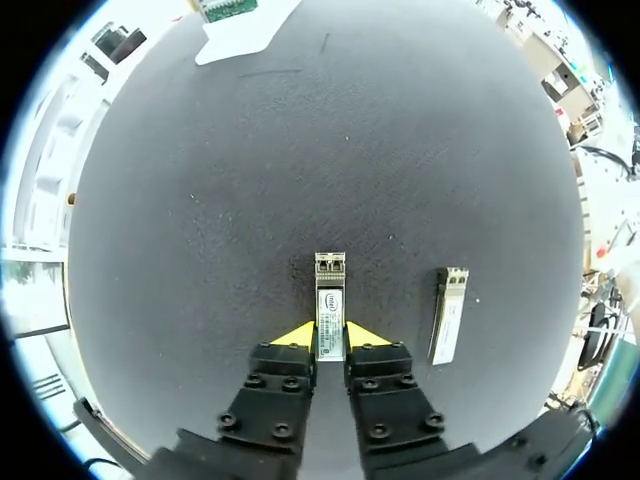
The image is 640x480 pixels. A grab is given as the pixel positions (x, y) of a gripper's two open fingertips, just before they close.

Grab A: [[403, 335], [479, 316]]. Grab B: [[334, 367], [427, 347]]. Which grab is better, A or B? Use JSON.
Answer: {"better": "A", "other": "misses"}

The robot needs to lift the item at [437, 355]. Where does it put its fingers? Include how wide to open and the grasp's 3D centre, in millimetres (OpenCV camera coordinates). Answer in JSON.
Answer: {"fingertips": [[420, 321], [469, 314]], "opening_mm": 35, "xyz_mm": [68, 43, 103]}

